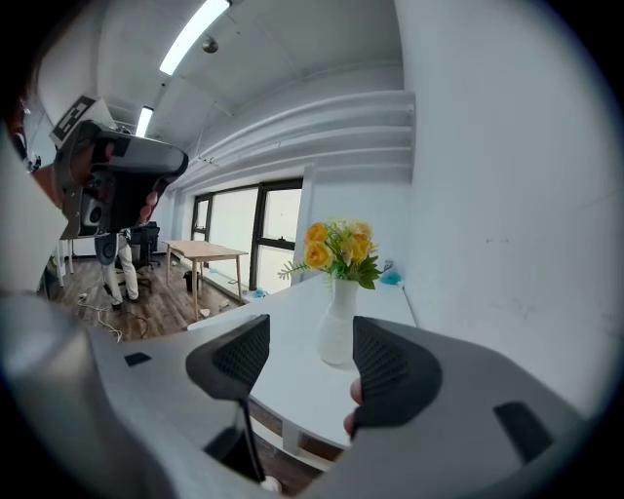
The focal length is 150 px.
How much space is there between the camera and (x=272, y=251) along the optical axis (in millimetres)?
2145

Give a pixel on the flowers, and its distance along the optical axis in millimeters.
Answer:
(339, 247), 245 millimeters

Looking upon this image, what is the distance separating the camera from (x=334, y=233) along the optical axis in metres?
0.25

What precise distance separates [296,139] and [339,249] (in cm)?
141.5

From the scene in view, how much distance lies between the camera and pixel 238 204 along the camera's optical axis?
2351 mm

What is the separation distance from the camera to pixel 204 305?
5.571 feet

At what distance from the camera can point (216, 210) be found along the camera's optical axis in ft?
8.79

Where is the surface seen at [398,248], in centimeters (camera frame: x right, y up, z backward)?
(66.7, 0.1, -105.9)

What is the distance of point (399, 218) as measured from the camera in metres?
1.04

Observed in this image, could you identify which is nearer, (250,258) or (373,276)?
(373,276)

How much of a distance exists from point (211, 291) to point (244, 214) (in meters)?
1.42

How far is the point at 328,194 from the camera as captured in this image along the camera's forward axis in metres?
1.29

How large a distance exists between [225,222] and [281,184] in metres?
1.46

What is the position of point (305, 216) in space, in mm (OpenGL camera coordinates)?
(-73, 311, -1436)

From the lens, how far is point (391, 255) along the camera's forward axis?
3.558 feet

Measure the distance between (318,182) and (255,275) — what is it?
5.794 ft

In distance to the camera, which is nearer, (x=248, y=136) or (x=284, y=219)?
(x=248, y=136)

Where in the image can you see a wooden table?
[207,253]

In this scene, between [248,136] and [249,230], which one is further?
[249,230]
